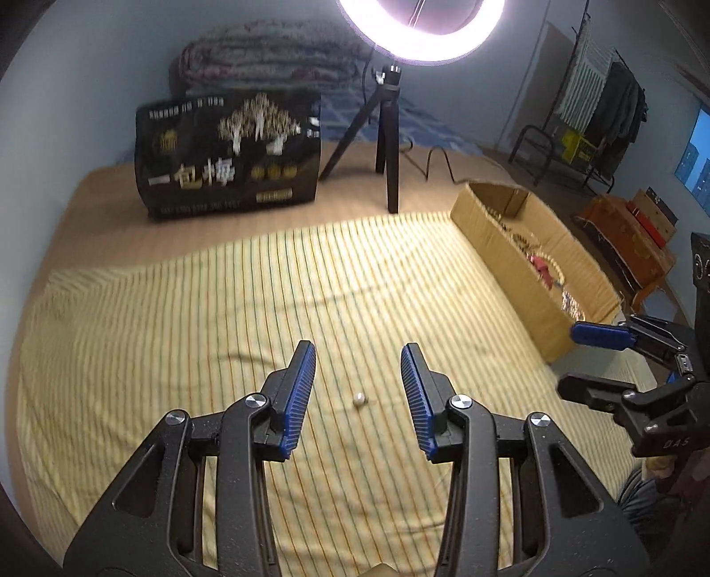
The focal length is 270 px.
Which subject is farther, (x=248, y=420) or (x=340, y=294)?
(x=340, y=294)

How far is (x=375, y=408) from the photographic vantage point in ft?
0.64

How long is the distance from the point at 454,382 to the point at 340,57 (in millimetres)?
1110

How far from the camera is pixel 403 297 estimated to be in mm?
273

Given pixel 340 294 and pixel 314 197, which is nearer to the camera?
pixel 340 294

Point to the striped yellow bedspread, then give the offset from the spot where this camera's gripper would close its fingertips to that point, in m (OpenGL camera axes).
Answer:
(249, 302), offset (-0.097, 0.014, -0.106)

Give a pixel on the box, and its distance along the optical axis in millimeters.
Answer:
(496, 231), 286 millimeters

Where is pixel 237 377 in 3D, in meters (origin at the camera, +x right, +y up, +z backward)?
(-0.093, -0.076, -0.191)

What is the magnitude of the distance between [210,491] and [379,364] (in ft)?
0.56

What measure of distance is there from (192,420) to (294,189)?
30.6 centimetres

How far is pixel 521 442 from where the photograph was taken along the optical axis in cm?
6.1

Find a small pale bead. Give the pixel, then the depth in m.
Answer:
(359, 399), 0.196 m

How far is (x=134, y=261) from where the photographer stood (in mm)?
235

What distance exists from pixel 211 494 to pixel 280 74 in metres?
1.15

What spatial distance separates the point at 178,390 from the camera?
0.556 ft

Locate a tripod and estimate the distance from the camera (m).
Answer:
(386, 132), 0.321 m

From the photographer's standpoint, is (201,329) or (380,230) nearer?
(201,329)

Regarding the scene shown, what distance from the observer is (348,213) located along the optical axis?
35.5cm

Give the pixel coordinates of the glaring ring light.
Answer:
(420, 36)

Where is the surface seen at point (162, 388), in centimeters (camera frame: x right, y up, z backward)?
(-15.5, -8.7, -16.6)

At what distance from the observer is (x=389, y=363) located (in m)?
0.22

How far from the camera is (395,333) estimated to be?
0.796ft

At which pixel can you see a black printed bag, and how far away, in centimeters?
[228, 153], 27.0 centimeters
